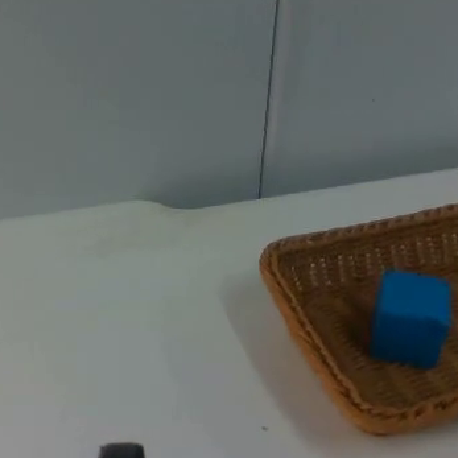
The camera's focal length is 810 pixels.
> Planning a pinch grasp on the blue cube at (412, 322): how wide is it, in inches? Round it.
About 2 in.
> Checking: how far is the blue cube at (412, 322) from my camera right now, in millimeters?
About 602 mm.
